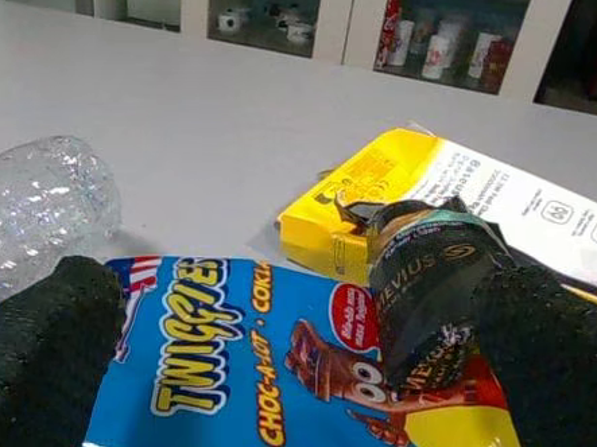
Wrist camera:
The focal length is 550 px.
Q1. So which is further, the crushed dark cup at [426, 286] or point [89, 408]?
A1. The crushed dark cup at [426, 286].

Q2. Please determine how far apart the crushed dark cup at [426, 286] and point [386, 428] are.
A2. 43 mm.

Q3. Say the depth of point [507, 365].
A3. 94 mm.

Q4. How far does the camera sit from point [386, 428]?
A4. 132 mm.

